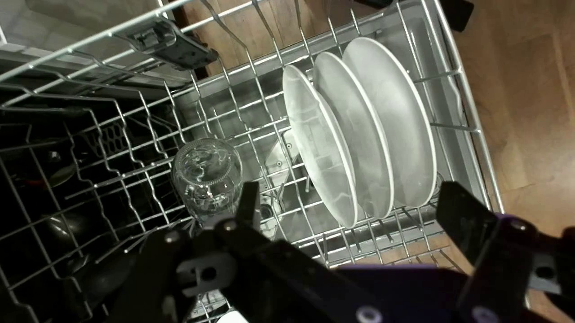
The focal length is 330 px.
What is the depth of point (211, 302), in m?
0.548
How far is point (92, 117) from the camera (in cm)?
49.6
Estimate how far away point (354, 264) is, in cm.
49.5
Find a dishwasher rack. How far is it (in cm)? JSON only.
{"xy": [100, 118], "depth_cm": 50.0}
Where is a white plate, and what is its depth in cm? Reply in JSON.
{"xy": [370, 61], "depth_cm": 32.3}
